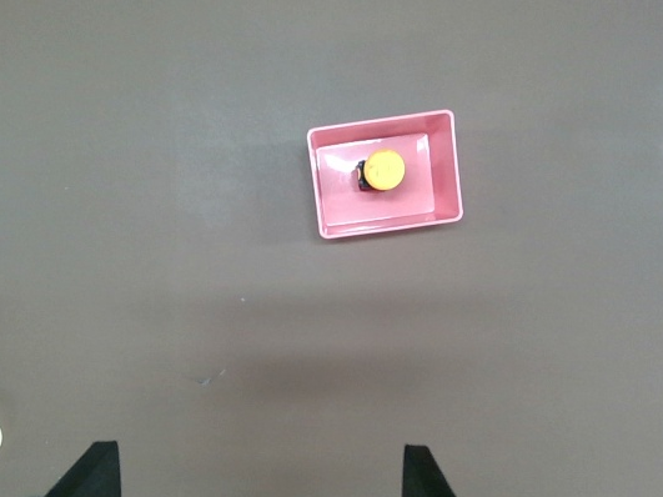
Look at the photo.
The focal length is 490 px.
Judging by the picture, is the gripper right of the yellow button or left of it?
A: left
B: right

A

If the yellow button at [385, 166] had to go to where the pink bin at [426, 199] is, what would the move be in the camera's left/right, up/down and forward/back directions?
A: 6.1 cm right; 1.7 cm down; 8.3 cm forward
B: 6.1 cm left; 1.7 cm down; 8.3 cm forward

A

